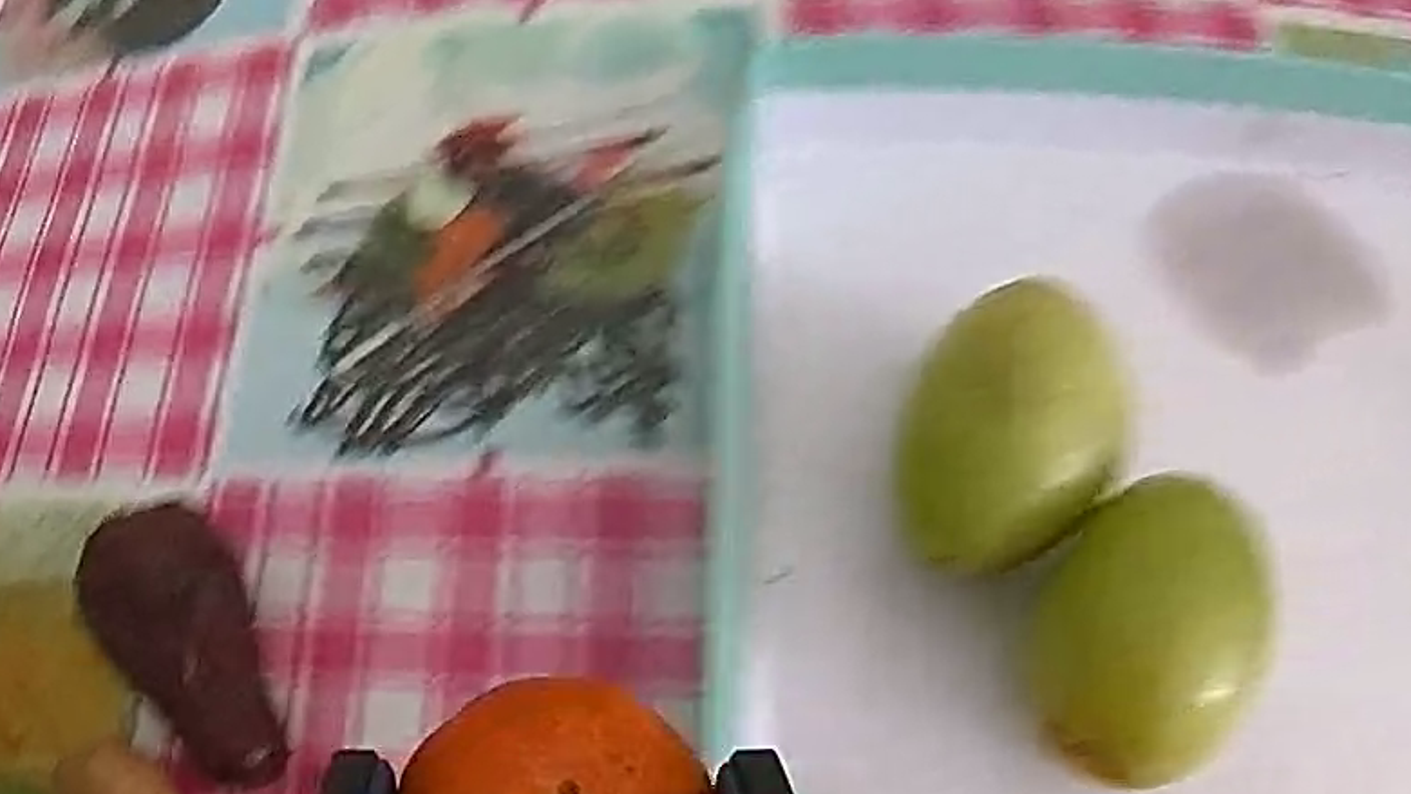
Query: What's your best estimate of how long the dark brown wrinkled fruit at 161,590 is? [centimeters]
Result: 5.0 cm
Query: Estimate depth: the tray at 1366,295. [centimeters]
Result: 18.3 cm
